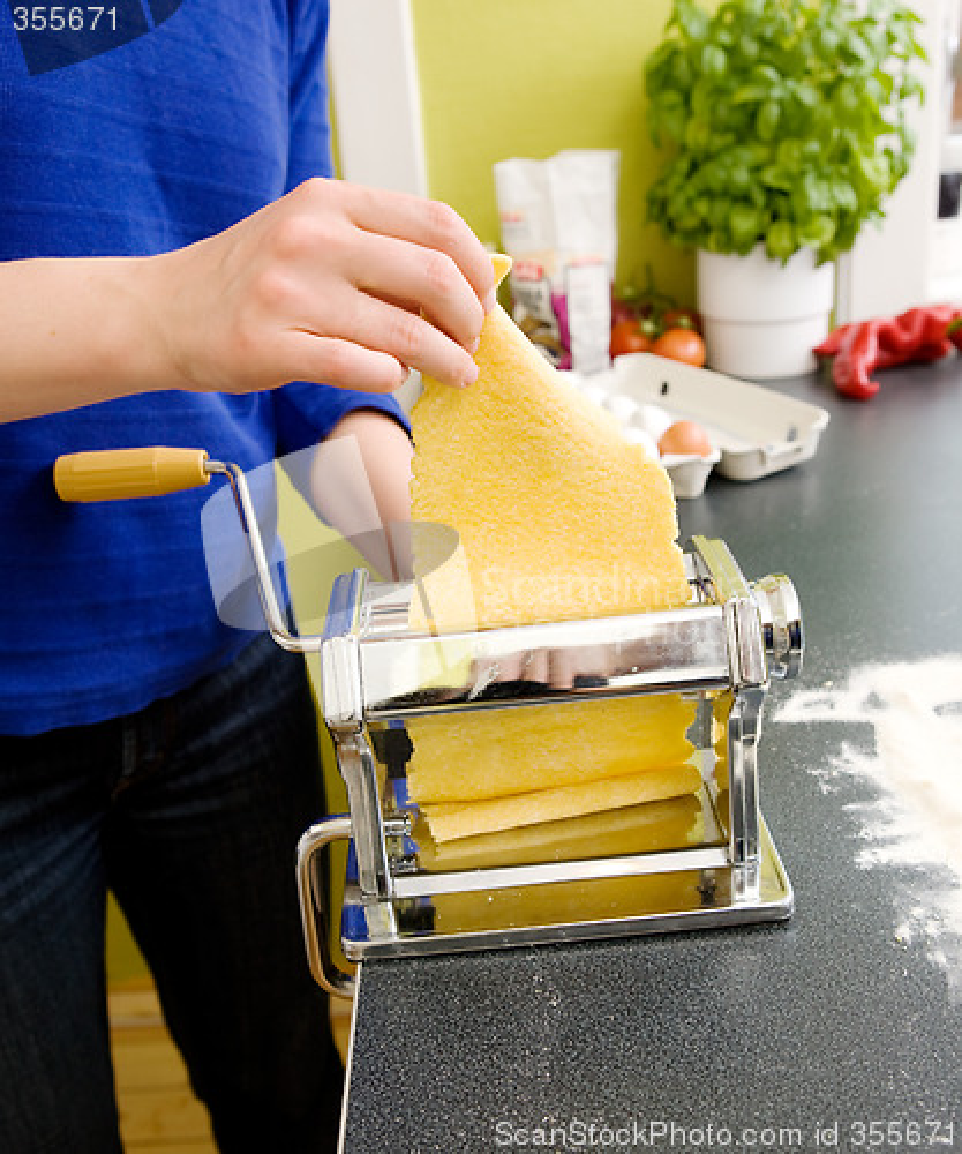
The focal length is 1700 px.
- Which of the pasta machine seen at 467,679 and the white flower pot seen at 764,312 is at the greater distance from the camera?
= white flower pot
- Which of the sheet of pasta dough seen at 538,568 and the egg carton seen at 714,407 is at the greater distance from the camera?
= egg carton
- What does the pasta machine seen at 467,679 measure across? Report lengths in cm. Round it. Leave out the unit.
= 22
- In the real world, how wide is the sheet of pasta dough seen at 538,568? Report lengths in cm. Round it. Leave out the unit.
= 12
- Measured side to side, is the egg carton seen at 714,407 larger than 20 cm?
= No.
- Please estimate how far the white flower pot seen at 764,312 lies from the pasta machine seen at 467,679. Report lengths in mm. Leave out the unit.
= 848
